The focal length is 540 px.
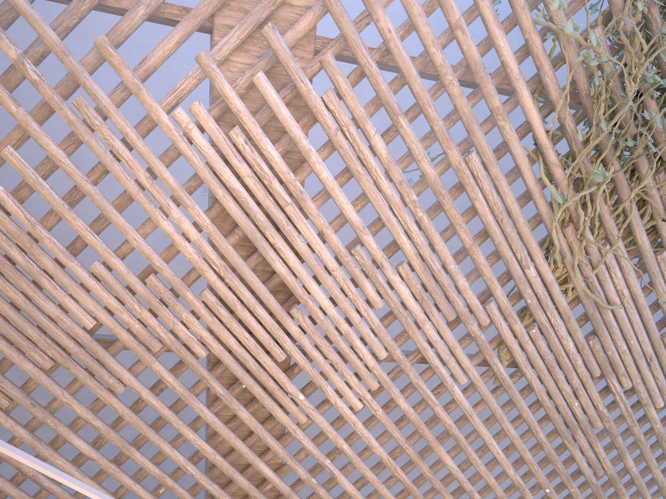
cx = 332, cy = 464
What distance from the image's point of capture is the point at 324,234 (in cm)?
144

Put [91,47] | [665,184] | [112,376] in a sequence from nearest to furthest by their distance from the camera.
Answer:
[112,376], [665,184], [91,47]

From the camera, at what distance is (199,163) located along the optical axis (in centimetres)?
130

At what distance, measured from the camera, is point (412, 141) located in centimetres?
140

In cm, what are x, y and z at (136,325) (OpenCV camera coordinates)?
(-52, -37, 142)

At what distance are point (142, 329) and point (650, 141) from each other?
1505 mm

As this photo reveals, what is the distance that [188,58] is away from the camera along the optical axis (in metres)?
2.44

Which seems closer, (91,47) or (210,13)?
(210,13)

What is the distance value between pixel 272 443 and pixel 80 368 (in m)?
0.57

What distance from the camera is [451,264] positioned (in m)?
1.56

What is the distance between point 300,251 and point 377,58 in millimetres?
501

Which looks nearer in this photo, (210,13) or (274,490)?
(210,13)

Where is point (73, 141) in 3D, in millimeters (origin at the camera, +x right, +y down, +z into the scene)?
(-614, -764, 1264)

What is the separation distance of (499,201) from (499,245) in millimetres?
118

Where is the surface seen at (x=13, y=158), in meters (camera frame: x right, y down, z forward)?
(-0.72, -0.69, 1.20)

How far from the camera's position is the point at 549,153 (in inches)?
59.0

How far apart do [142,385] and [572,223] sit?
1365mm

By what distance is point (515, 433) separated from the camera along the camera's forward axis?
189 cm

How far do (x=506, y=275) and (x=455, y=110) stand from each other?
0.49 metres

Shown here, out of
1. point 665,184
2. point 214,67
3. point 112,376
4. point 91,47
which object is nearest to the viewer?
point 214,67

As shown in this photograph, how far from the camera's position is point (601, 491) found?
211cm

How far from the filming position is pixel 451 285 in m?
1.59
